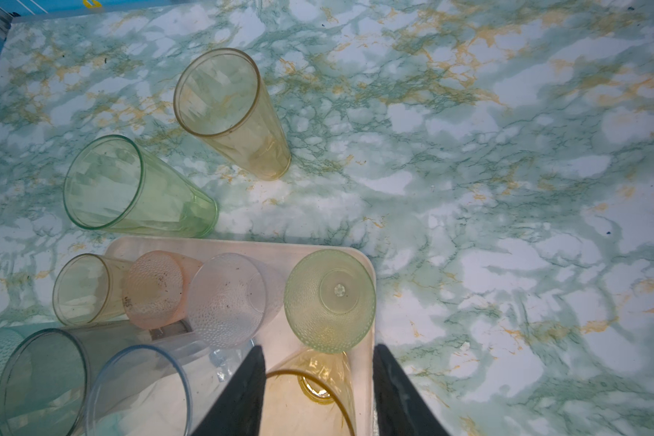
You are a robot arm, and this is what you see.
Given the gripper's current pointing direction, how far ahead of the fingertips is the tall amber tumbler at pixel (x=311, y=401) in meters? Close to 0.101m.
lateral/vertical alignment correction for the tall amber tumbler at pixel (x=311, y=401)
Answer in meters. Roughly 0.006m left and 0.214m down.
